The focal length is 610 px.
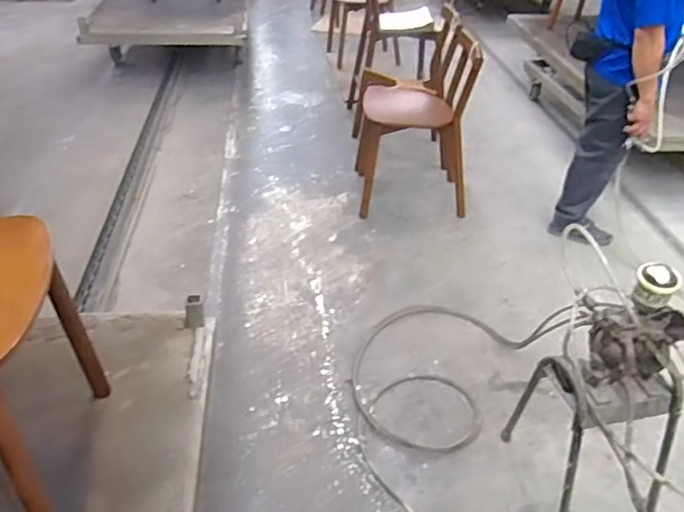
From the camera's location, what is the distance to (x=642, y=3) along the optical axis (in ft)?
7.384

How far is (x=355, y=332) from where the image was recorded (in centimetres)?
238.7

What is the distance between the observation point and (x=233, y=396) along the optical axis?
2075 mm

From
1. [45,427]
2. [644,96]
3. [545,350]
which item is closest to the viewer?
[45,427]

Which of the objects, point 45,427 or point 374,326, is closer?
point 45,427

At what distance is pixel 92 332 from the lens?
1.674m

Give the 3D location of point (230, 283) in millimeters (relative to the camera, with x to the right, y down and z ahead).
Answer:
(-466, 116, 2550)

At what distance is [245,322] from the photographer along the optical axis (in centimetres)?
238.4

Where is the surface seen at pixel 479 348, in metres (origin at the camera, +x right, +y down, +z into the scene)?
(0.520, 0.350, 2.334)

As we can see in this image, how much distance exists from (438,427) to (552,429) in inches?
14.75

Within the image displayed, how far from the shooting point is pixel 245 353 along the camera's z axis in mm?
2253

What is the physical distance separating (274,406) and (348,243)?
1084 mm

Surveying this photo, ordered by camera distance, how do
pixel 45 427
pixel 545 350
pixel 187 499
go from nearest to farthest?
pixel 187 499
pixel 45 427
pixel 545 350

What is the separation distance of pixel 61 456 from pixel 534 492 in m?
1.297

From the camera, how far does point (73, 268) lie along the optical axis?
2.655 meters

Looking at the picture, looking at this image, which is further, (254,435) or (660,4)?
(660,4)

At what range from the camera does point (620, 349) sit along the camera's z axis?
59.08 inches

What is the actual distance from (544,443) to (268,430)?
90.0 centimetres

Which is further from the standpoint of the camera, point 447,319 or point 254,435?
point 447,319

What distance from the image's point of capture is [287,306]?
2.596m

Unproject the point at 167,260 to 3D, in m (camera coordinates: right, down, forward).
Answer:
(-0.800, 0.021, 2.797)

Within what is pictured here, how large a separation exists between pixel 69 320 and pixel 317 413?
0.968 meters

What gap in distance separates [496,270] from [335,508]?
49.90 inches
